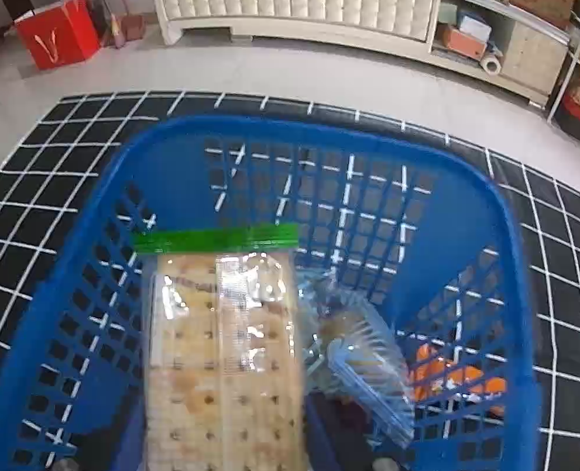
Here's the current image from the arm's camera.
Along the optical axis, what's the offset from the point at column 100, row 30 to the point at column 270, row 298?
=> Roughly -1365 millimetres.
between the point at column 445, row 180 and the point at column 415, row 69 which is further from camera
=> The point at column 415, row 69.
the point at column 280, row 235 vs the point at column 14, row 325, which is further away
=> The point at column 14, row 325, it's more distant.
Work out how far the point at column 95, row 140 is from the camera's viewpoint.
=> It's 353 millimetres away.
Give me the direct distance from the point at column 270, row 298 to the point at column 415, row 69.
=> I'd say 1493 millimetres.
